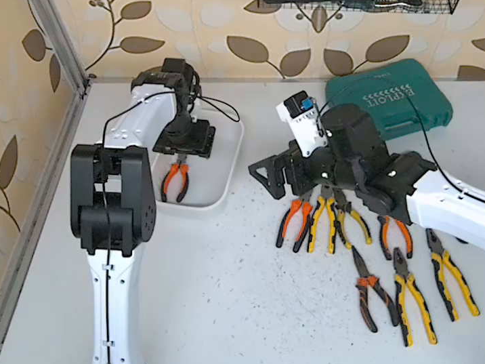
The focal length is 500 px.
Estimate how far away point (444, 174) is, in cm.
60.6
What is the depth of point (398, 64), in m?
1.213
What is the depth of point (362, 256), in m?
0.939
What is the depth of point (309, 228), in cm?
96.6
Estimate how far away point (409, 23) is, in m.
1.139
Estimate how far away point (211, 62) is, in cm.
123.3
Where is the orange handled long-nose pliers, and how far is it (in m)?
(365, 281), 0.903 m
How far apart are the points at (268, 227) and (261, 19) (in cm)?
46.6
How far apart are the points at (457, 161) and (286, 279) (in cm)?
45.4
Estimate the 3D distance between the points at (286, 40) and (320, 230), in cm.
45.6
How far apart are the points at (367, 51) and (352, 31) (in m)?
0.078
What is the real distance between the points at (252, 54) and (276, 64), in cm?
6.7
